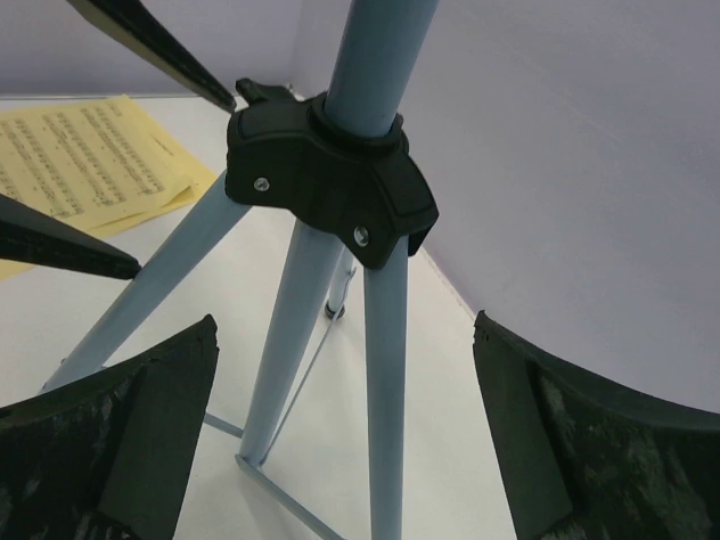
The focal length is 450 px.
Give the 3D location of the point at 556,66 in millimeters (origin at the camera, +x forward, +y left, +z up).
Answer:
(369, -164, 169)

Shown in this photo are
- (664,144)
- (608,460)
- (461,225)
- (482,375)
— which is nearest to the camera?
(608,460)

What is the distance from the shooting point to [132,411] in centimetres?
9.4

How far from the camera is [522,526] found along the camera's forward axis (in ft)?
0.346

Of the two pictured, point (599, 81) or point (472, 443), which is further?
point (472, 443)

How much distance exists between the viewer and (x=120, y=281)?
403mm

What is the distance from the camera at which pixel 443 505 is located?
0.354m

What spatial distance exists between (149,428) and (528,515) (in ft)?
0.293

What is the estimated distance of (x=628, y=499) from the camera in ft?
0.210

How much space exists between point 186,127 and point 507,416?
22.70 inches

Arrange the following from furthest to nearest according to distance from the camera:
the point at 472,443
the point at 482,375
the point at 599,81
the point at 472,443 > the point at 599,81 > the point at 482,375

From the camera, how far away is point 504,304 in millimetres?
470

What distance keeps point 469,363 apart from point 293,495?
217 millimetres

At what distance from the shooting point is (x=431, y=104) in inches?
19.65

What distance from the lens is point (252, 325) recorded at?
1.356ft

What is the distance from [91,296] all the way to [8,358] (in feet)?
0.245

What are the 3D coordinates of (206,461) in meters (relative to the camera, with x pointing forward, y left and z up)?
(0.327, 0.113, -0.141)

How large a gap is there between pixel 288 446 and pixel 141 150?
38.3 centimetres

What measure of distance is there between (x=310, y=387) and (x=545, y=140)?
0.300 meters

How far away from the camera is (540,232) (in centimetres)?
41.7

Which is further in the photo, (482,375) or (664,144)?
(664,144)

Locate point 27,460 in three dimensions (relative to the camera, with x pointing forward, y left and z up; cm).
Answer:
(6.5, 4.9, -2.8)

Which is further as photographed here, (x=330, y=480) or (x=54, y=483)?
(x=330, y=480)
